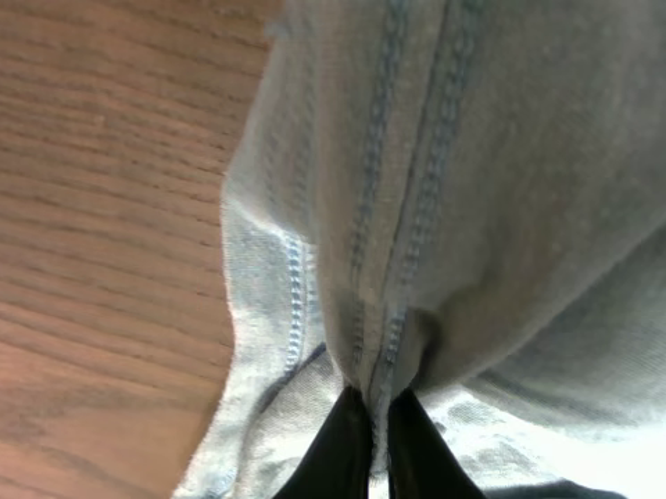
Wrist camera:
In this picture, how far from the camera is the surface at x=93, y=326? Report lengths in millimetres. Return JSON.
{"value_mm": 121}

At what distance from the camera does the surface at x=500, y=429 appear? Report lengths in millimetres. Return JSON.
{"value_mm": 107}

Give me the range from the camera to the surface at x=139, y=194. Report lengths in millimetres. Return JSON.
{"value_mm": 96}

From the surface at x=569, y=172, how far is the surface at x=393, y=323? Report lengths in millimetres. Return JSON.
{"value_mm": 43}

